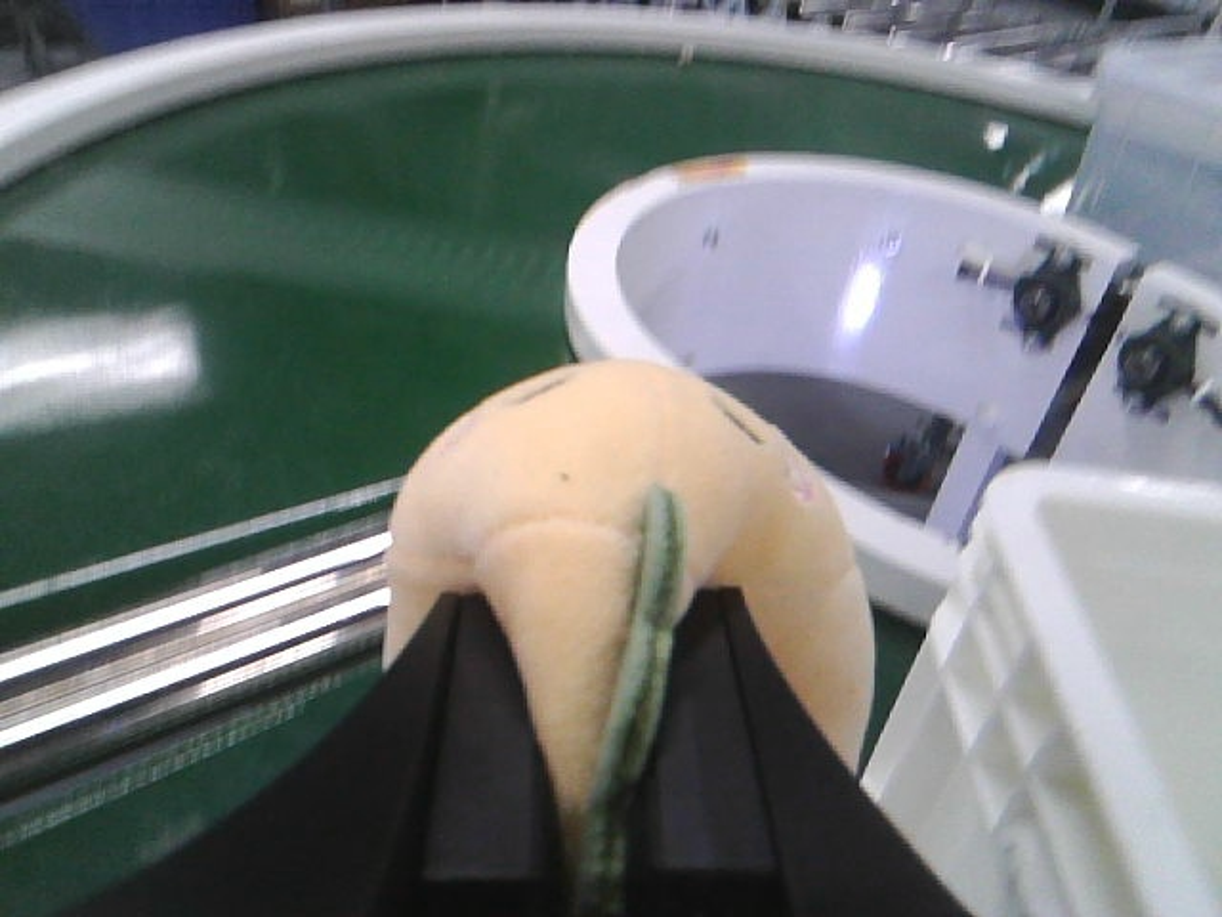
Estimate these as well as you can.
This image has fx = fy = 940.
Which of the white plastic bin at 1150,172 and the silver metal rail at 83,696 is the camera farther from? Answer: My answer is the white plastic bin.
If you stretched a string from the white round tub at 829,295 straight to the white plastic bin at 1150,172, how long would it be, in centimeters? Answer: About 32.5 cm, straight-line.
